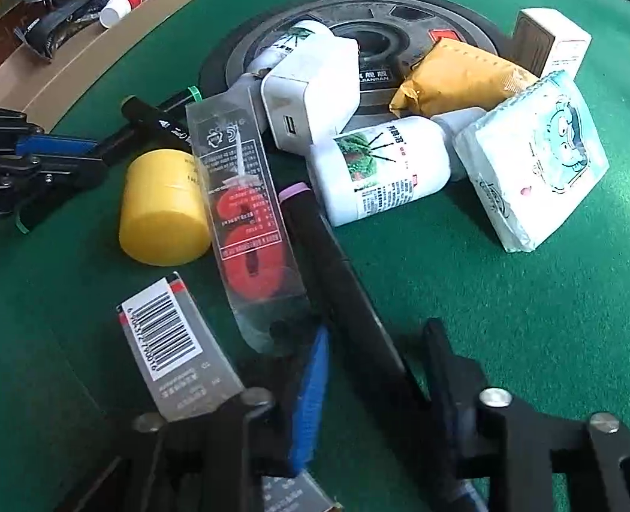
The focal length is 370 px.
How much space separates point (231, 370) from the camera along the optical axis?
10.5 cm

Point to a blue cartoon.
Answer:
(541, 162)

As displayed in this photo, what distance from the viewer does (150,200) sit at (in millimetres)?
132

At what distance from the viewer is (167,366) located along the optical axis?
107 mm

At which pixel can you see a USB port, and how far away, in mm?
(291, 125), 159 mm

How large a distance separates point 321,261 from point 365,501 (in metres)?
0.084

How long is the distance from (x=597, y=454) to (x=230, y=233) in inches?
5.12

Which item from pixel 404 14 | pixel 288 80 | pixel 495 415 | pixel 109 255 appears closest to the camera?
pixel 495 415

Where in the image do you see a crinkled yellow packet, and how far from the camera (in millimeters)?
(457, 78), 160 millimeters

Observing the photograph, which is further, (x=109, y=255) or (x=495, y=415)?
(x=109, y=255)

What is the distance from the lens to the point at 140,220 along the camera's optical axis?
0.132 meters

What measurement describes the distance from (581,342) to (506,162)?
76mm

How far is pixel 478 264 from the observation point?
0.446 ft

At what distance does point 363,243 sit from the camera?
14.9 cm

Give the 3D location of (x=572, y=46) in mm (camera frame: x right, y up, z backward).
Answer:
(144, 121, -148)

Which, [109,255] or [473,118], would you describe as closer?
[473,118]

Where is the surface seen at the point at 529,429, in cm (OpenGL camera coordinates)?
(4.3, -3.8, -6.2)

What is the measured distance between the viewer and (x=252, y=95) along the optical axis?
157 mm

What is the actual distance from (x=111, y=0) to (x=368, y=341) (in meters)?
0.426

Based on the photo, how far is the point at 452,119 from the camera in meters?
0.138
